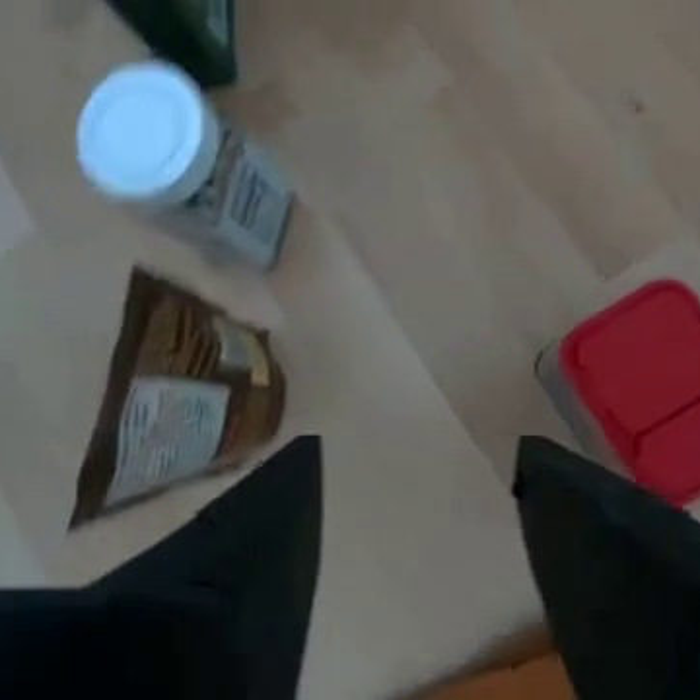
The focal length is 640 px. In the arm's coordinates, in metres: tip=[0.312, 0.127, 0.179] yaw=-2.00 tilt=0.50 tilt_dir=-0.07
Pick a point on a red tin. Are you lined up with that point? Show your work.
Red tin: pixel (669, 389)
Going straight down, the gripper lands at: (461, 434)
Error right in the picture ~ 0.068 m
Error up in the picture ~ 0.017 m
Picture right, in the arm's axes = (cos(yaw), sin(yaw)) = (cos(-2.00), sin(-2.00)) = (-0.416, -0.909)
Picture up, in the arm's axes = (-sin(yaw), cos(yaw)) = (0.909, -0.416)
Move = error right * picture right + error up * picture up = 0.068 * (-0.416, -0.909) + 0.017 * (0.909, -0.416) = (-0.013, -0.069) m
Target = tip + move = (0.312, 0.127) + (-0.013, -0.069) = (0.299, 0.058) m
Length of the move = sqrt((-0.013)**2 + (-0.069)**2) = 0.070 m
Lined up (within 0.02 m)? 0.070 >= 0.02, so no
